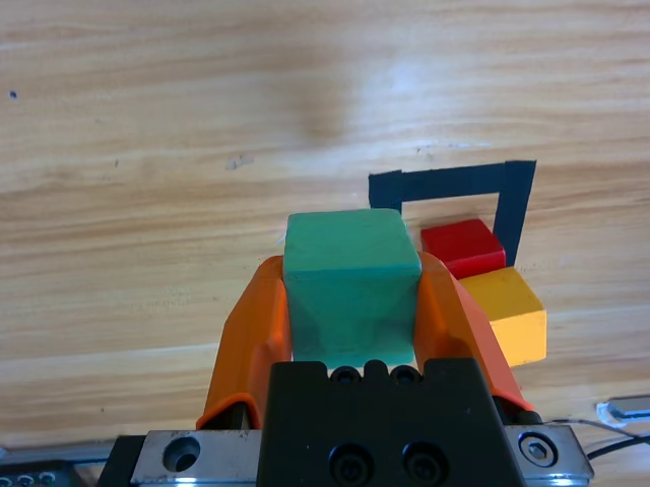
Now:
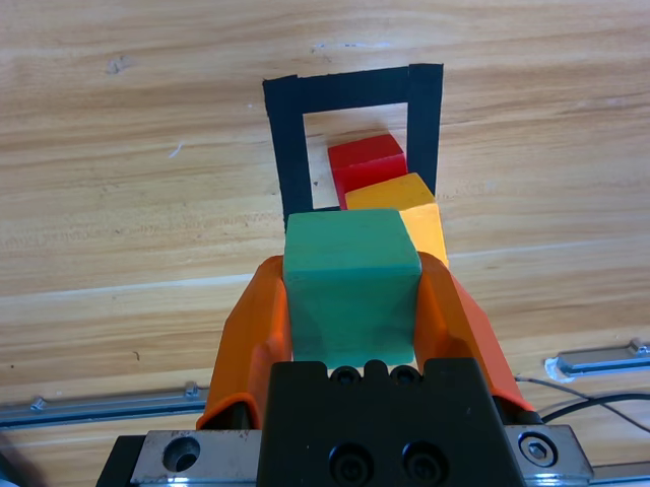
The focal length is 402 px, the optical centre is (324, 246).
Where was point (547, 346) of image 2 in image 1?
[600, 392]
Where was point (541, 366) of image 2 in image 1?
[593, 410]
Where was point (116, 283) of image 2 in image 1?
[208, 342]
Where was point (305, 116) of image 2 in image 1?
[404, 203]
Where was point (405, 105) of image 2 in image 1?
[497, 194]
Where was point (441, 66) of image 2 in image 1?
[534, 162]
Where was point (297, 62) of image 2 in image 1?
[402, 159]
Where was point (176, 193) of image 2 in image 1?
hidden
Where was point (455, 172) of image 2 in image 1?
[534, 250]
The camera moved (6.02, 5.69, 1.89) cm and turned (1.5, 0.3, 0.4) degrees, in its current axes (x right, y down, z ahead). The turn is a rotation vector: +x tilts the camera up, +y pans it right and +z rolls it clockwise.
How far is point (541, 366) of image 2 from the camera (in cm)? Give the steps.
In image 1: (593, 410)
Lens distortion: small
Without the rotation = (593, 410) rotated by (-1.5, -0.3, -0.4) degrees = (594, 420)
Disparity in y = 420 - 366 = 54 px
Pixels from centre = 420 - 246 = 174 px
Depth = (focal length · move down - pixels from centre · move ahead) / disparity = (402 · 5.69 - 174 · 1.89) / 54 = (2287.38 - 328.86) / 54 = 1958.52 / 54 = 36.3 cm
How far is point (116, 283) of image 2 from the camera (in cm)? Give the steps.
In image 1: (208, 342)
Lens distortion: small
Without the rotation = (208, 342) rotated by (-1.5, -0.3, -0.4) degrees = (206, 354)
Disparity in x = 206 - 116 = 90 px
Pixels from centre = 206 - 324 = -118 px
Depth = (focal length · move right - pixels from centre · move ahead) / disparity = (402 · 6.02 - (-118) · 1.89) / 90 = (2420.04 - (-223.02)) / 90 = 2643.06 / 90 = 29.4 cm
